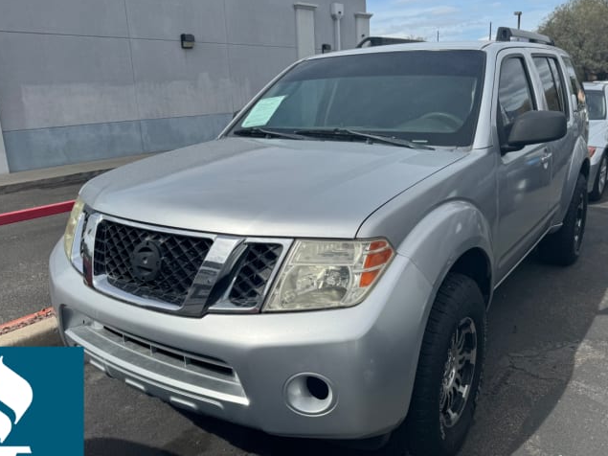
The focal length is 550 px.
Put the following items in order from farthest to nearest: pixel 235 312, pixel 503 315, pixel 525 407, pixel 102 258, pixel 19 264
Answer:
1. pixel 19 264
2. pixel 503 315
3. pixel 525 407
4. pixel 102 258
5. pixel 235 312

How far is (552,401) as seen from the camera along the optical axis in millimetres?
2964

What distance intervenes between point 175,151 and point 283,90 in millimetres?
962

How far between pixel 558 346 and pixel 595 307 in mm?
853

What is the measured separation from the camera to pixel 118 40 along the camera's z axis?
1286 centimetres

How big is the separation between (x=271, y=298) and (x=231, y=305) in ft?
0.49

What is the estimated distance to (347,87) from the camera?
349 centimetres

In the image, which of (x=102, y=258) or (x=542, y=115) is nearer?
(x=102, y=258)

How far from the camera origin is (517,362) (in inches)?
133

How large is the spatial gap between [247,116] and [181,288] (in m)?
1.96

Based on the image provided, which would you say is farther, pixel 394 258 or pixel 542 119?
pixel 542 119

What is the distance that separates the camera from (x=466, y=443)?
2635 mm

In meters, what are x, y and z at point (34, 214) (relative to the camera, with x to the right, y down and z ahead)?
(-3.48, -0.18, 7.17)

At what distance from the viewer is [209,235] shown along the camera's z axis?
2.02 meters

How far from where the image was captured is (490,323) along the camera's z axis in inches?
155

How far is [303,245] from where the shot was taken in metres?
1.96

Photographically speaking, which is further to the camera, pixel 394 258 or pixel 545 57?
pixel 545 57

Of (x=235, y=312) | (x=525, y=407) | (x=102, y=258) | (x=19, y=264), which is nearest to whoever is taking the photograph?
(x=235, y=312)

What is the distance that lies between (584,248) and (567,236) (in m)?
1.04

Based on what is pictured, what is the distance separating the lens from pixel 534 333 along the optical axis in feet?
12.4

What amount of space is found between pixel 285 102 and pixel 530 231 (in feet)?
6.08

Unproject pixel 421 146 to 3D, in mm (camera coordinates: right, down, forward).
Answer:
(610, -425, 2855)

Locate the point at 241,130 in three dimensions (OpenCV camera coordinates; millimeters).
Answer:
(-406, -635, 3605)
